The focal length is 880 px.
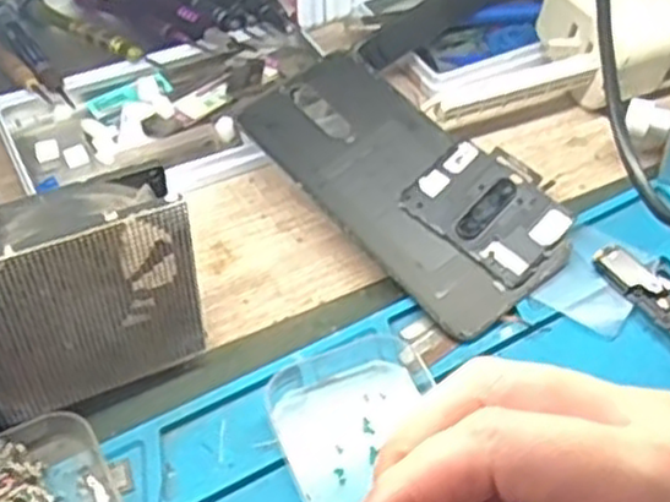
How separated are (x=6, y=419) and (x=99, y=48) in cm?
23.9

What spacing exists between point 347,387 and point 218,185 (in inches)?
5.70

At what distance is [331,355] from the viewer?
1.171ft

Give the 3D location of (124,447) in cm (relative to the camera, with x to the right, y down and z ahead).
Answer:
(-7.8, 7.3, 32.9)

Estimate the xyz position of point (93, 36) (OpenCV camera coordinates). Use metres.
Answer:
(-0.134, -0.119, 0.495)

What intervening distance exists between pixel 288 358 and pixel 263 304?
0.042m

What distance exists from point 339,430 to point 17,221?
137 millimetres

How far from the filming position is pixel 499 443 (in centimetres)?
19.8

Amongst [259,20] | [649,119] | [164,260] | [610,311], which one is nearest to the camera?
[164,260]

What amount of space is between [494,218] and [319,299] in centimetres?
8.6

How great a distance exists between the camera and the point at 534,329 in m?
0.371

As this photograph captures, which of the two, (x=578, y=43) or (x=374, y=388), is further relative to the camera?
(x=578, y=43)

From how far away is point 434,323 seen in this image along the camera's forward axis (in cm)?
37.1

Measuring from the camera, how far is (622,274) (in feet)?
1.256

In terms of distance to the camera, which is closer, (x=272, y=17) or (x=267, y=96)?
(x=267, y=96)

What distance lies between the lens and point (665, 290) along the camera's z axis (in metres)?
0.377

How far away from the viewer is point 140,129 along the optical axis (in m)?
0.461

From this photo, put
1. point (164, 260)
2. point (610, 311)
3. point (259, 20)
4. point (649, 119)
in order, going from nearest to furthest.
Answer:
1. point (164, 260)
2. point (610, 311)
3. point (649, 119)
4. point (259, 20)

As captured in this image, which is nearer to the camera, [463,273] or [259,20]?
[463,273]

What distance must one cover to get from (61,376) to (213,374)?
6.0cm

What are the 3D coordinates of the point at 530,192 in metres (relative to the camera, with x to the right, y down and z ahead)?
(0.089, -0.026, 0.401)

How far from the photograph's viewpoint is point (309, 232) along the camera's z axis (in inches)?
16.54

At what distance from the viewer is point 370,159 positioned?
41.6cm
